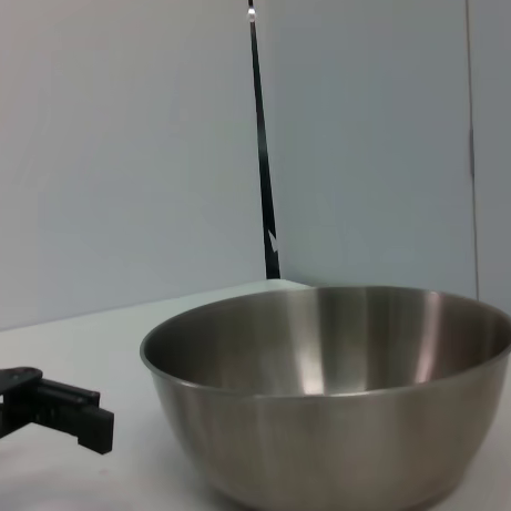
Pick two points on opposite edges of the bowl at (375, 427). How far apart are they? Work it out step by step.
Physical size ≈ 18.2 cm
Edge pixels: (160, 399), (499, 399)
Apparent size = 499 − 160 = 339 px
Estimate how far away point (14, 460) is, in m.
0.474
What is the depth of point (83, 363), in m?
0.686
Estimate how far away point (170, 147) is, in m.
0.923
